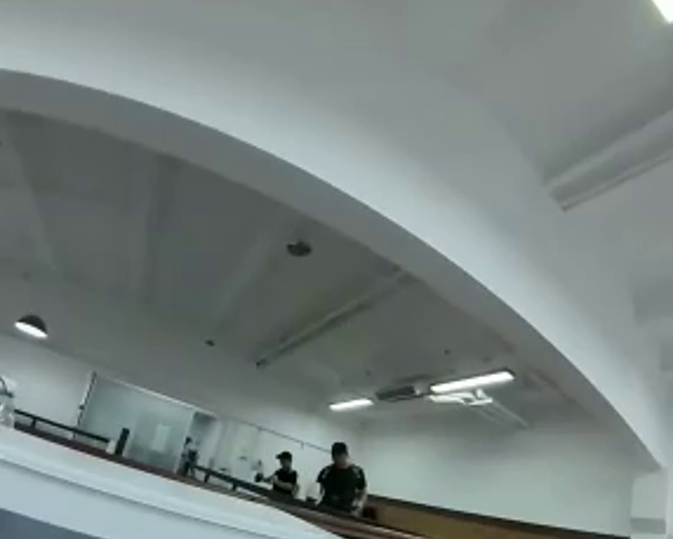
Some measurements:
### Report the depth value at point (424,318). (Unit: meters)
3.859 meters.

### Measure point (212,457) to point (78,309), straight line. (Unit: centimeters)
286.9 centimeters.

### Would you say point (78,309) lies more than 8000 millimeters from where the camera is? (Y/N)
N.

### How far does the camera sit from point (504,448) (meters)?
4.294 meters.

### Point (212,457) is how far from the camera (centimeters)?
417.9 centimeters.

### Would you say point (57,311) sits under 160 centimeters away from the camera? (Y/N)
N.

